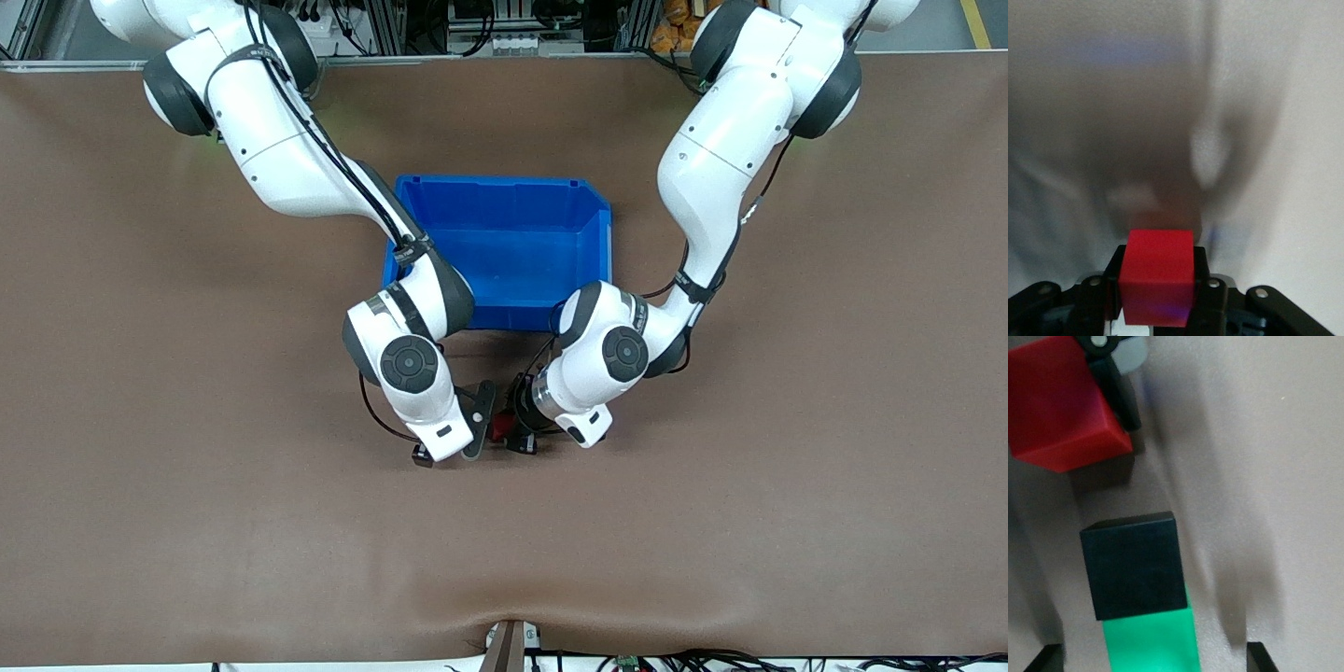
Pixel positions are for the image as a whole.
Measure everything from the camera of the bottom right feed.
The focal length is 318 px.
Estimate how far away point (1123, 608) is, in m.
0.106
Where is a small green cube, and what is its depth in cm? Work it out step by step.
Location: (1155, 659)
Edge pixels: (1111, 663), (1197, 648)
Apparent size = √((1197 - 1111)² + (663 - 648)²) = 87 px
Actual size ≈ 3.3 cm
Distance from the camera = focal length · actual size / apparent size = 318 · 3.3 / 87 = 12.1 cm
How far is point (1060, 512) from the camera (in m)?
0.145
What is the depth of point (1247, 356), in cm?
13.8
